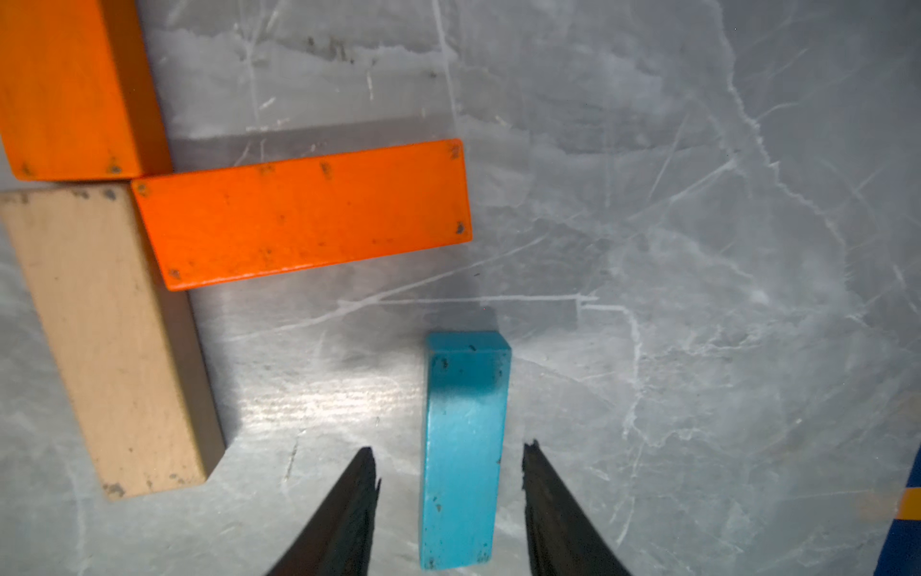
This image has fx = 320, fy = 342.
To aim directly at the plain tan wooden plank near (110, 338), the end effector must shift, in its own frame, up.
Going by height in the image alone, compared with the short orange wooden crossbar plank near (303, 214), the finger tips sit lower.
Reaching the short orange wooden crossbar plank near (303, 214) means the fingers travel 44 millimetres left, 62 millimetres up and 29 millimetres forward.
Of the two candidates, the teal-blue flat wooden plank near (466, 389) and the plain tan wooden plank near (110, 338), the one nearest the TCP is the teal-blue flat wooden plank.
